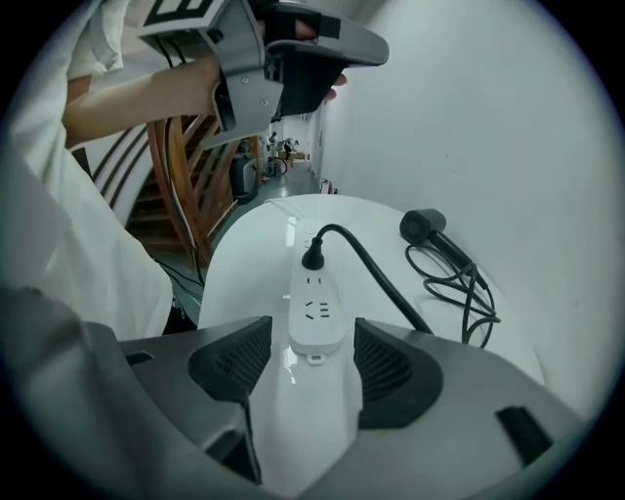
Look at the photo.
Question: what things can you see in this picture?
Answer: there's a white table with a power strip, a black plug and a hair dryer on it, plus a person's arm, another gripper and a wooden staircase.

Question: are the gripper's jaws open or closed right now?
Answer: the jaws are open.

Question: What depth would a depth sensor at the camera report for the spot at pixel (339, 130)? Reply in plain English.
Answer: The distance from the camera to the spot at pixel (339, 130) is 1.524m.

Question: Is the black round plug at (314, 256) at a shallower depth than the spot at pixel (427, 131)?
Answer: yes

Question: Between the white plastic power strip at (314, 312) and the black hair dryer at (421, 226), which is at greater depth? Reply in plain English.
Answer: Between the white plastic power strip at (314, 312) and the black hair dryer at (421, 226), the one lying at greater depth is the black hair dryer.

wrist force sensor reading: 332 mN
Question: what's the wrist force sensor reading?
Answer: the wrist force sensor reads 332 mN.

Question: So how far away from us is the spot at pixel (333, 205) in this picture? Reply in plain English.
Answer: In this image, the depth of the spot at pixel (333, 205) is roughly 0.404m.

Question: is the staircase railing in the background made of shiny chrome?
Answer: no, it looks like brown wood

